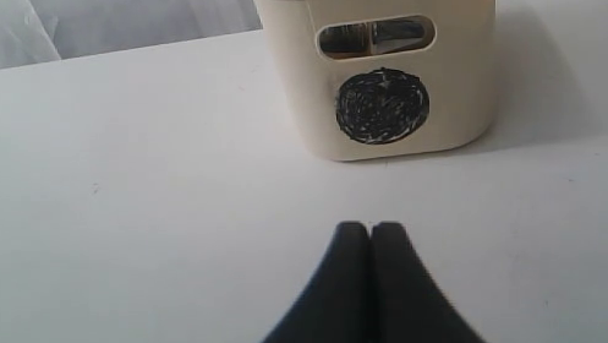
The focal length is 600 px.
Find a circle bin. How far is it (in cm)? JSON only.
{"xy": [414, 101], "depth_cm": 42.1}
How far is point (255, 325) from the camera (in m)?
0.341
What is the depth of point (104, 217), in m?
0.455
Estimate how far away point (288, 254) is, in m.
0.386
